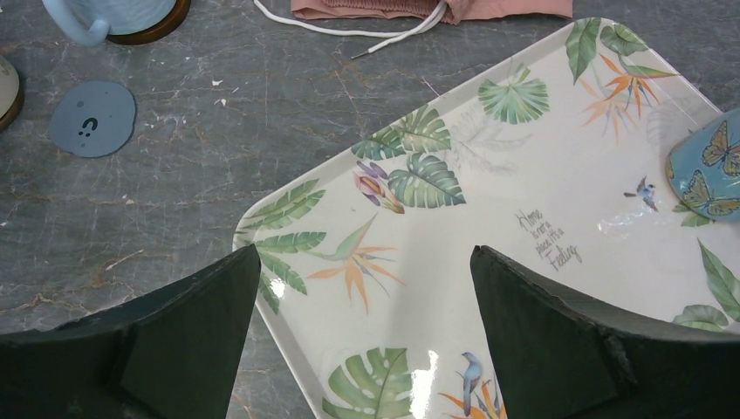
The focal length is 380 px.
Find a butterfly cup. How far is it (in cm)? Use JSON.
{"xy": [702, 165], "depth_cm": 30.2}
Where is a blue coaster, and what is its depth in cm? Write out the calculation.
Location: (91, 128)
Endpoints: (54, 114), (132, 124)
Apparent span = √((132 - 54)² + (124 - 114)²) = 79 px
Physical span ≈ 8.0 cm
Distance from the camera = focal length · physical span / apparent span = 380 · 8.0 / 79 = 38.5 cm
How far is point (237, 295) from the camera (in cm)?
12.5
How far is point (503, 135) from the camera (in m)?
0.355
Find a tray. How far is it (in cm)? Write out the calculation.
Location: (510, 169)
Endpoints: (266, 322), (664, 172)
Apparent span = √((664 - 266)² + (322 - 172)²) = 425 px
Physical span ≈ 37.5 cm
Distance from the camera = focal length · physical span / apparent span = 380 · 37.5 / 425 = 33.5 cm
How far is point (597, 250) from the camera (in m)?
0.319
